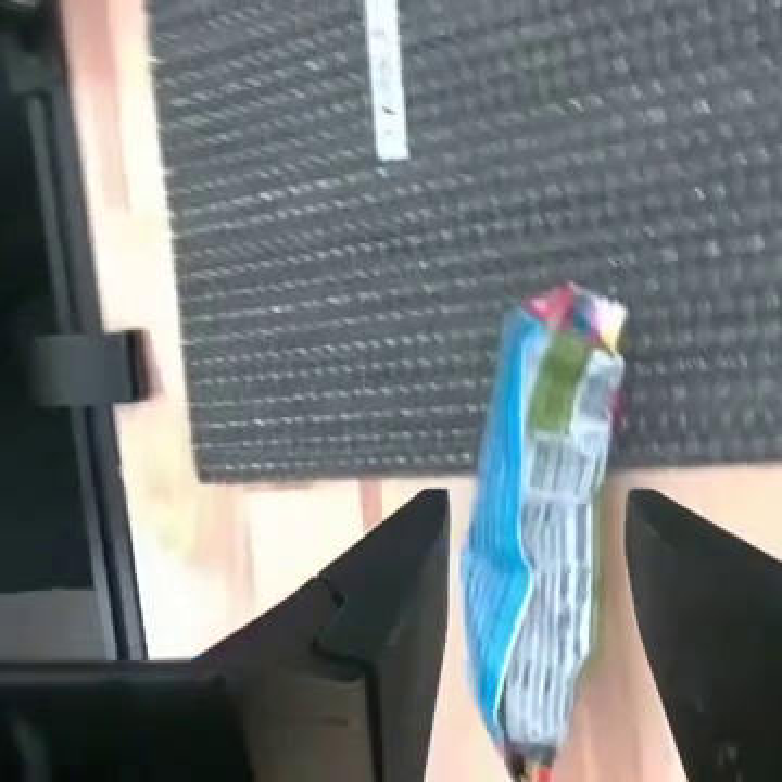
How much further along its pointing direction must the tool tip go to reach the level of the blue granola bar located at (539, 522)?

approximately 53 millimetres

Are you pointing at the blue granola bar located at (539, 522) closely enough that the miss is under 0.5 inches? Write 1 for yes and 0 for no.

0

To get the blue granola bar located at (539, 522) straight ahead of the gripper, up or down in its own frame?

down

